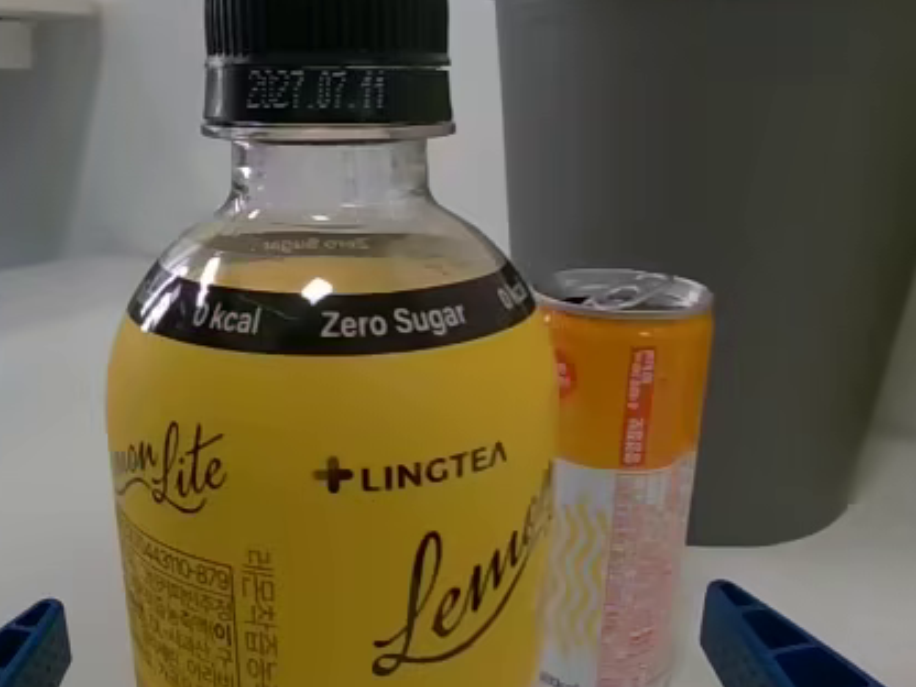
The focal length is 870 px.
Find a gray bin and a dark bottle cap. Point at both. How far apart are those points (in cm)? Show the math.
Gray bin: pixel (780, 146), depth ≈ 30.4 cm
Dark bottle cap: pixel (322, 27), depth ≈ 10.4 cm
Difference across the image ≈ 15.2 cm
Depth difference = 30.4 − 10.4 = 20.0 cm
Total distance = √(difference across the image² + depth difference²) = √(15.2² + 20.0²) = 25.1 cm
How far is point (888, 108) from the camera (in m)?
0.30
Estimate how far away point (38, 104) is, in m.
0.99
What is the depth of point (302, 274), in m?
0.10
